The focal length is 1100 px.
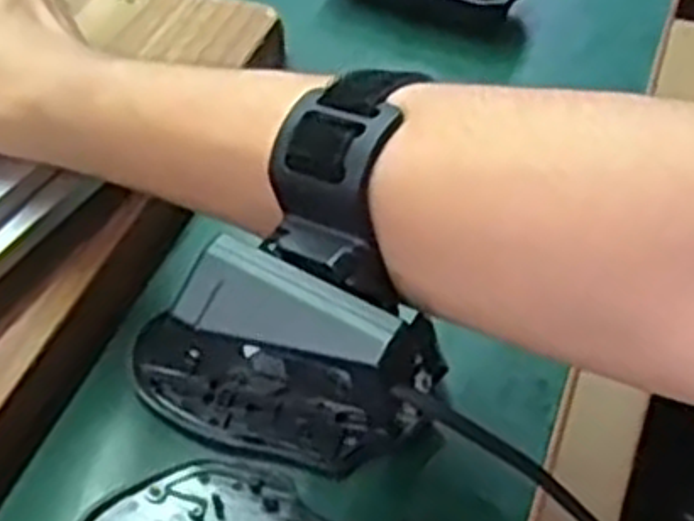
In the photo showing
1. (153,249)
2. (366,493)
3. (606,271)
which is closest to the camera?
(606,271)

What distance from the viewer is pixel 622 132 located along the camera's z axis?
27.2 cm

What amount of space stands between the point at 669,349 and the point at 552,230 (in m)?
0.043

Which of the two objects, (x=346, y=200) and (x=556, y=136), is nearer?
(x=556, y=136)

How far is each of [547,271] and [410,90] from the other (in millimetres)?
72

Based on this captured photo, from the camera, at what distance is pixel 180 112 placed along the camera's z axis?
1.173ft

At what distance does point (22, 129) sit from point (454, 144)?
0.173m

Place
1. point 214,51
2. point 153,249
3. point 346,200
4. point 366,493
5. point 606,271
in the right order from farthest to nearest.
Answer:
point 214,51
point 153,249
point 366,493
point 346,200
point 606,271

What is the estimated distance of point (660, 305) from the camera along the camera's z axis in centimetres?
27.4

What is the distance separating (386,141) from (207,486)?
0.498ft

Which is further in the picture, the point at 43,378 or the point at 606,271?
the point at 43,378

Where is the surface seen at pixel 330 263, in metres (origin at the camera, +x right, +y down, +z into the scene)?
(-0.004, 0.001, 0.322)

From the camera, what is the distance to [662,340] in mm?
278

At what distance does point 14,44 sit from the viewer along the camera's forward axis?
1.328 feet

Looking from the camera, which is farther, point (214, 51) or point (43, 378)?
point (214, 51)

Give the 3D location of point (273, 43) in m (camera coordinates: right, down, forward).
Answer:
(-0.036, -0.109, 0.551)

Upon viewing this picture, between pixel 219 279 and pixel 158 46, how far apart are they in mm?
240

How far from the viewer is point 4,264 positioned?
1.366 feet

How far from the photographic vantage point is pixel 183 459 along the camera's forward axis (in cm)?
40.4

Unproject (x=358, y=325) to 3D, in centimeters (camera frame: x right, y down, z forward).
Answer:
(0.4, 1.8, 31.2)

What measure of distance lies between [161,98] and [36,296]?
105mm

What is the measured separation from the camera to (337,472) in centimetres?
39.9

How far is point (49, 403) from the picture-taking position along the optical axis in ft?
1.410
